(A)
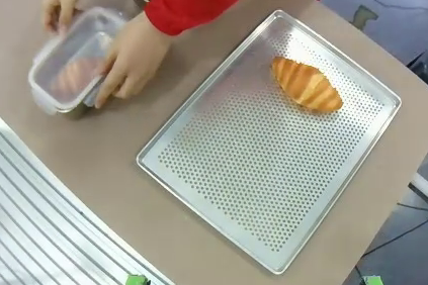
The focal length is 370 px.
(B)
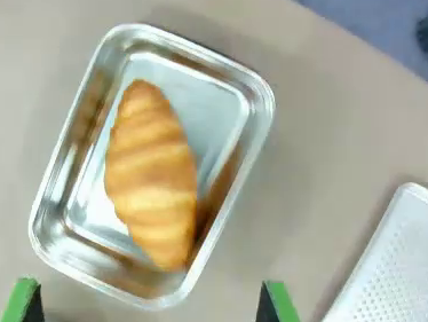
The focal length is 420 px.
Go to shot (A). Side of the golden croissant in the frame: right.
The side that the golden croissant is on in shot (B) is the left.
